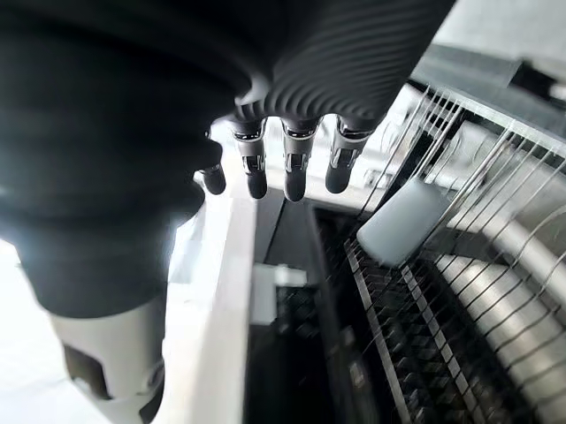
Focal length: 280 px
In terms of distance to the camera, which is greater: the point at (x=108, y=57) or the point at (x=356, y=31)? Answer: point at (x=356, y=31)
Say the depth of the point at (x=347, y=378). I need it in cm. Leave out the unit. Answer: 30.3
Tell me how far it is between the point at (x=101, y=230) and the point at (x=360, y=75). I need it in cm. Leave out the unit. Answer: 7.6
Need the farther of the point at (x=360, y=75) and the point at (x=297, y=130) from the camera. Answer: point at (x=297, y=130)
